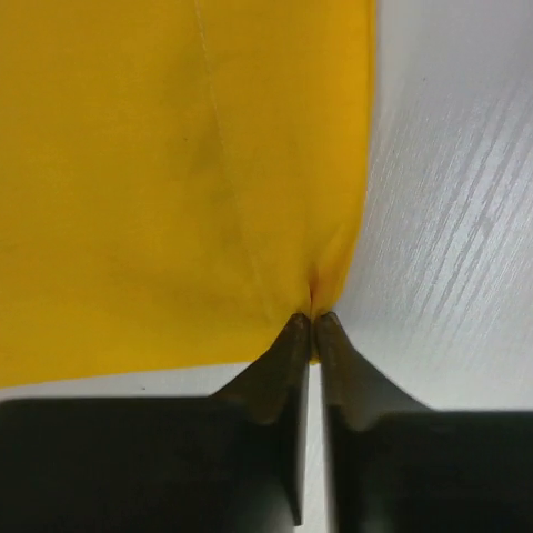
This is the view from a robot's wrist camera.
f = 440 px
**Is the yellow cloth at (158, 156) less than 6 cm from where the fingers end? Write 1 for yes and 0 for no.**
0

